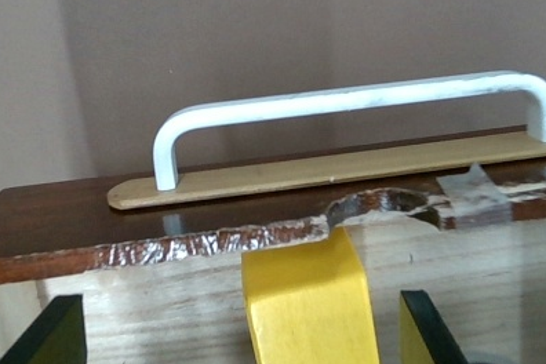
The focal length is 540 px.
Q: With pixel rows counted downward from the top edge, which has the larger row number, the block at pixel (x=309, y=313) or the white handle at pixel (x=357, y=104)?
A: The block
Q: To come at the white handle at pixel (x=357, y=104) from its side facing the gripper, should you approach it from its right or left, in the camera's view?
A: Left
